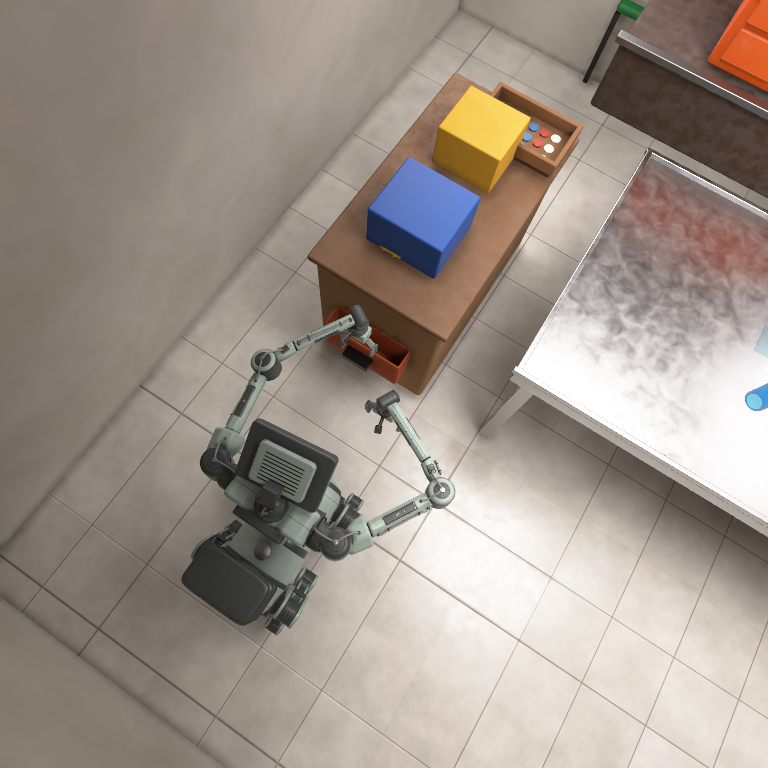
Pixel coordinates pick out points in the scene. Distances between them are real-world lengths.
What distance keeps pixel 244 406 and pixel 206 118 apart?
1.08 meters

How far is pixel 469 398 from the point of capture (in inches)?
108.60

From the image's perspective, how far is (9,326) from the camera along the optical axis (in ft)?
5.83

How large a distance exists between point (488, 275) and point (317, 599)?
151.2 centimetres

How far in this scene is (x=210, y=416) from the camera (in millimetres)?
2655

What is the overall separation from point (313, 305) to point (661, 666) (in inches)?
88.74

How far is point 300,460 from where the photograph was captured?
154.4 centimetres

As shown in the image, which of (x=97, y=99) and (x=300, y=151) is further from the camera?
(x=300, y=151)

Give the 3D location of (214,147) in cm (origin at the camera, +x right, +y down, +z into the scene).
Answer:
(-64.8, -90.5, 218.6)

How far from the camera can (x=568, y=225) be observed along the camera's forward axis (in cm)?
310.8

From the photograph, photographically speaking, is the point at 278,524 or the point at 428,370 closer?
the point at 278,524

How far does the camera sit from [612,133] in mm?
3329

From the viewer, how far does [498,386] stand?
2787 mm

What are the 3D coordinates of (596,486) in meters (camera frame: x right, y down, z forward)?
(0.988, 0.477, 2.658)

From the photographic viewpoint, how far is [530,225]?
10.149 ft

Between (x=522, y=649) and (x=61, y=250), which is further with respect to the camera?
(x=522, y=649)

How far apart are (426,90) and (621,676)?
318.8 centimetres

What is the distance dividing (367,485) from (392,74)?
2320 millimetres

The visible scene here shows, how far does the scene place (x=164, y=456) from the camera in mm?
2584

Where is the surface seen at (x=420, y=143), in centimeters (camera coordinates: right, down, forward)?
(14.5, -95.6, 227.2)

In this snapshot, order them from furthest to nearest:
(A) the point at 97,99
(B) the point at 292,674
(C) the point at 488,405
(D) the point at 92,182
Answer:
(C) the point at 488,405 > (B) the point at 292,674 > (D) the point at 92,182 > (A) the point at 97,99

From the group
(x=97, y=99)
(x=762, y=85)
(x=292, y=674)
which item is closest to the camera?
(x=97, y=99)

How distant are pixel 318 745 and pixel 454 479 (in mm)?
1207
